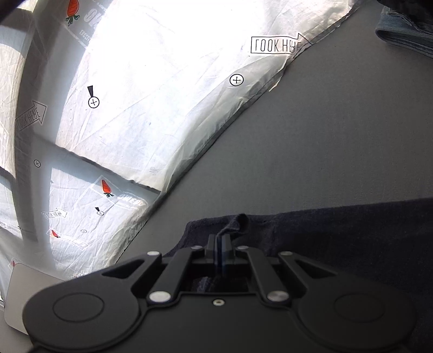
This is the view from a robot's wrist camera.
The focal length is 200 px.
Which is closer to the camera if you compare point (293, 161) and point (215, 165)?
Point (293, 161).
What depth does the camera see the white printed sheet @ (151, 90) at?
36.6 centimeters.
I need the actual distance from the white printed sheet @ (151, 90) to point (388, 228), not the on-screen one.
44.1 centimeters.
how far the navy garment @ (338, 239) from point (231, 135)
31.1 centimeters.
Which is farther from the spot the photo was taken from, point (371, 163) or point (388, 228)?
Point (371, 163).
